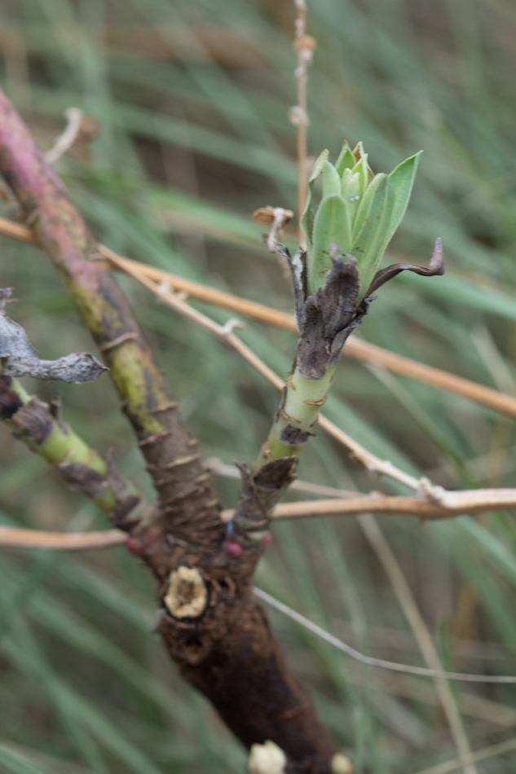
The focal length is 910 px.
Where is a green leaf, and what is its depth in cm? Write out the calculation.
Pixel: (372, 228)
Endpoints: (361, 296), (382, 174)
Size in the image = sqrt((382 - 361)^2 + (296 - 174)^2) = 124 px
True size: about 1.9 cm
Depth = focal length * true size / size in the image = 910 * 1.9 / 124 = 13.9 cm
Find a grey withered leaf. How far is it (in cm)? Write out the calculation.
Pixel: (330, 318)
Endpoints: (307, 377), (351, 255)
Size in the image = sqrt((351 - 307)^2 + (377 - 255)^2) = 130 px
True size: about 2.1 cm
Depth = focal length * true size / size in the image = 910 * 2.1 / 130 = 14.7 cm
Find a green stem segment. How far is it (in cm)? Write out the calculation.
Pixel: (295, 416)
Endpoints: (254, 473), (332, 364)
Size in the image = sqrt((332 - 254)^2 + (473 - 364)^2) = 134 px
True size: about 2.4 cm
Depth = focal length * true size / size in the image = 910 * 2.4 / 134 = 16.3 cm
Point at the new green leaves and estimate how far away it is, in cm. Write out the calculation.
Pixel: (354, 213)
Endpoints: (315, 291), (417, 154)
Size in the image = sqrt((417 - 315)^2 + (291 - 154)^2) = 171 px
True size: about 2.7 cm
Depth = focal length * true size / size in the image = 910 * 2.7 / 171 = 14.4 cm
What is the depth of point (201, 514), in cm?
19.6
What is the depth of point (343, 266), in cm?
13.7
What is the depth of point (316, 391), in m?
0.157
